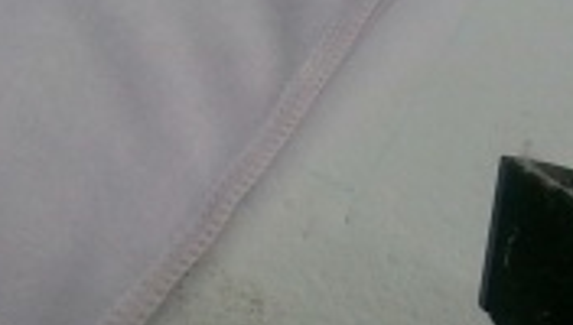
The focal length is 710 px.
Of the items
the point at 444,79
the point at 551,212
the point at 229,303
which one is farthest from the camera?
the point at 444,79

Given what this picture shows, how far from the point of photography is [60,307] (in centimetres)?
13.8

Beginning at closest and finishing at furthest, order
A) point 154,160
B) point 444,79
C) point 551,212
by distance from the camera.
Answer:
point 551,212
point 154,160
point 444,79

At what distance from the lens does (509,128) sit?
18.1cm

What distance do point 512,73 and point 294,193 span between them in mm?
70

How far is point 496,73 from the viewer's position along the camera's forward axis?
19.4 centimetres

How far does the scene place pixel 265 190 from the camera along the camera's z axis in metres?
0.163

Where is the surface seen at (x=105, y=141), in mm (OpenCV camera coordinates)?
(-44, -5, 167)

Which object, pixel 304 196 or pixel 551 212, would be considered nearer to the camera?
pixel 551 212

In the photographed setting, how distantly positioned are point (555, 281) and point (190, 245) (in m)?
0.078

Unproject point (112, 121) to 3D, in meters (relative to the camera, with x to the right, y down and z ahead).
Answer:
(-0.043, -0.010, 0.171)

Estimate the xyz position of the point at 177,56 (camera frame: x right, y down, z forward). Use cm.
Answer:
(-3.0, -2.8, 18.8)

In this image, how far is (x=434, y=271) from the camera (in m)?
0.153

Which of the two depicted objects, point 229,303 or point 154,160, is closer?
point 229,303

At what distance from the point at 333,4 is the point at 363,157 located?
0.056 meters

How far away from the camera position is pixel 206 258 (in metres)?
0.150

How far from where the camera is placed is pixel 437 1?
0.211m

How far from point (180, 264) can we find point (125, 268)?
0.46 inches

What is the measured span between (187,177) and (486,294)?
75mm

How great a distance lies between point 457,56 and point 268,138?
0.058 meters

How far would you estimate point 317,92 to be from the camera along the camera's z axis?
18.4 centimetres

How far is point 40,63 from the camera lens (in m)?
0.182

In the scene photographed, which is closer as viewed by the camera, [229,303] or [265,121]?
[229,303]
